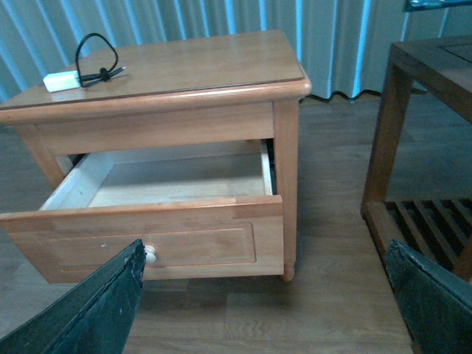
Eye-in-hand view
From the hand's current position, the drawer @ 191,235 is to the left.
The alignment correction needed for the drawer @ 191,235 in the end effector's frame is 3 inches to the left and 7 inches down.
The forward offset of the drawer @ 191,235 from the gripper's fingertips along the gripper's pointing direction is 9 inches.
